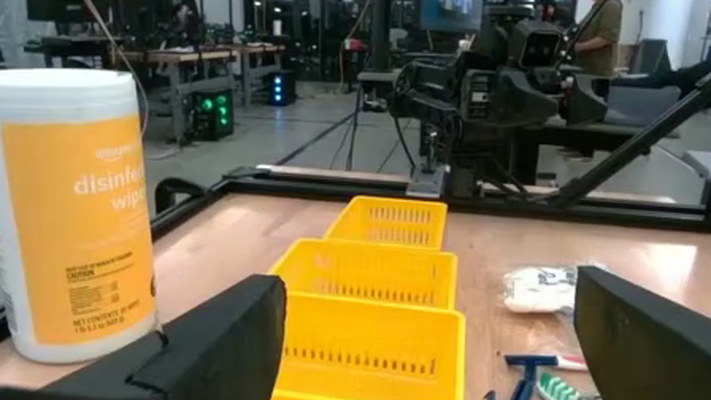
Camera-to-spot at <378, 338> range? 398 mm
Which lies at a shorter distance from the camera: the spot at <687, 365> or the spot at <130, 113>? the spot at <687, 365>
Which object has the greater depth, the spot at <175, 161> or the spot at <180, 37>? the spot at <180, 37>
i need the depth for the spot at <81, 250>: 377 mm
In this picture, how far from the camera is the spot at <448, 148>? 749 mm
